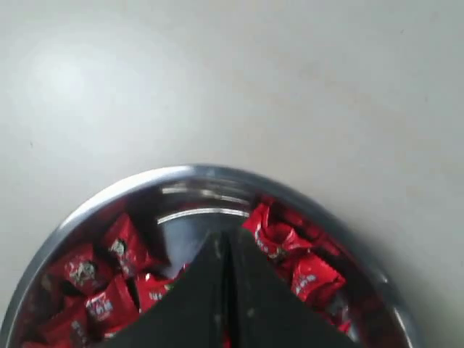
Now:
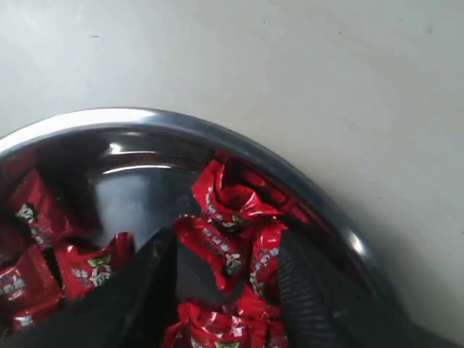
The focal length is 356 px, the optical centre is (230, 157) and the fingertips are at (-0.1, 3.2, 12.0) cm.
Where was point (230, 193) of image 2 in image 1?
[274, 230]
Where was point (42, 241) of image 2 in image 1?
[128, 270]
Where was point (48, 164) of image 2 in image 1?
[132, 210]
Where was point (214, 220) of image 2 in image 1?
[262, 253]
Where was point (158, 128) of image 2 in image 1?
[216, 179]
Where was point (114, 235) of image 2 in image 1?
[180, 266]
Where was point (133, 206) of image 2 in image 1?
[196, 243]
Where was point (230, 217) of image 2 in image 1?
[275, 249]
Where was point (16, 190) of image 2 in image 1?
[109, 230]
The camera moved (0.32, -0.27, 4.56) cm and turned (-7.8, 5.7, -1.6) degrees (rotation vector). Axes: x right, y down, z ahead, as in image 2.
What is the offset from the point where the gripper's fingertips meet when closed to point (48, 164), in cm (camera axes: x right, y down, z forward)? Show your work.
In image 1: (132, 210)
Lens distortion: small
With the camera's turn undone = (132, 210) rotated by (7.8, -5.7, 1.6) degrees = (93, 159)
Disparity in x = 93 - 48 = 45 px
Pixels from centre = 93 - 230 = -137 px
Depth = (focal length * move right - pixels from centre * move ahead) / disparity = (356 * 0.32 - (-137) * 4.56) / 45 = (113.92 - (-624.72)) / 45 = 738.64 / 45 = 16.4 cm
Right of the camera = (x - centre x) * depth / focal length = (48 - 230) * 16.4 / 356 = -8.4 cm
Down from the camera = (y - centre y) * depth / focal length = (164 - 157) * 16.4 / 356 = 0.3 cm
From the fingertips = (right, down, depth) - fingertips = (-8.4, 0.3, 16.4) - (-0.1, 3.2, 12.0) = (-8.3, -2.9, 4.4) cm
Between the fingers? no
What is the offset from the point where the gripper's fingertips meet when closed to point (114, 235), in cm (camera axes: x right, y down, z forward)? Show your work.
In image 1: (180, 266)
Lens distortion: small
With the camera's turn undone = (180, 266) rotated by (7.8, -5.7, 1.6) degrees = (143, 214)
Disparity in x = 143 - 114 = 29 px
Pixels from centre = 143 - 230 = -87 px
Depth = (focal length * move right - pixels from centre * move ahead) / disparity = (356 * 0.32 - (-87) * 4.56) / 29 = (113.92 - (-396.72)) / 29 = 510.64 / 29 = 17.6 cm
Right of the camera = (x - centre x) * depth / focal length = (114 - 230) * 17.6 / 356 = -5.7 cm
Down from the camera = (y - centre y) * depth / focal length = (235 - 157) * 17.6 / 356 = 3.9 cm
From the fingertips = (right, down, depth) - fingertips = (-5.7, 3.9, 17.6) - (-0.1, 3.2, 12.0) = (-5.6, 0.7, 5.6) cm
Between the fingers? no
